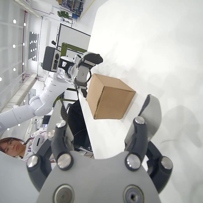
- foreground pick, point (x=190, y=115) vs the carton located at (x=107, y=98): point (x=190, y=115)
- foreground pick, point (x=109, y=56) vs point (x=162, y=16): point (x=162, y=16)
- foreground pick, point (x=110, y=144) vs point (x=31, y=50): point (x=110, y=144)
